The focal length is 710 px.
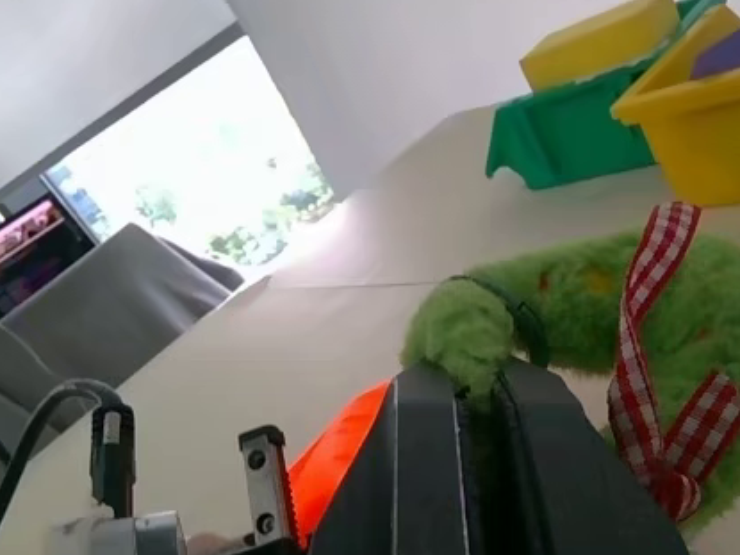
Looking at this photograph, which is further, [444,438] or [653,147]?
[653,147]

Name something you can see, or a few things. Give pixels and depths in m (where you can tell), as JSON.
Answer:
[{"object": "red-checked ribbon", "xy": [628, 372], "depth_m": 0.096}, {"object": "green plush ring", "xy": [632, 318]}]

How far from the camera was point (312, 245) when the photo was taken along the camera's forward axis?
777 millimetres

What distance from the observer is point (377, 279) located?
0.597 metres

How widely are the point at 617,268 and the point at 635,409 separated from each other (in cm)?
2.4

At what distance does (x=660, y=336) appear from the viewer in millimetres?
99

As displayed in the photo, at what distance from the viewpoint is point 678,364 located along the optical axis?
96 mm

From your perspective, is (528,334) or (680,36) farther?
(680,36)

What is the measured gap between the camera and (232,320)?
71.6cm

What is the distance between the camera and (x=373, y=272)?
620mm

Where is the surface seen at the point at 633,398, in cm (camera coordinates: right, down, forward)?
(3.6, 1.7, 9.3)

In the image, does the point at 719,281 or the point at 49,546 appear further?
the point at 49,546

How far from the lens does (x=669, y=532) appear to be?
0.201 feet

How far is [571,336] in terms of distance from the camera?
0.346 feet

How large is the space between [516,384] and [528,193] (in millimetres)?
515

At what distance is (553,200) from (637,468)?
0.469 metres

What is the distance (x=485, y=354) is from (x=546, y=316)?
1.8 centimetres

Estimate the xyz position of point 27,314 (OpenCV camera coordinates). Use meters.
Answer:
(-0.536, 0.060, 1.128)
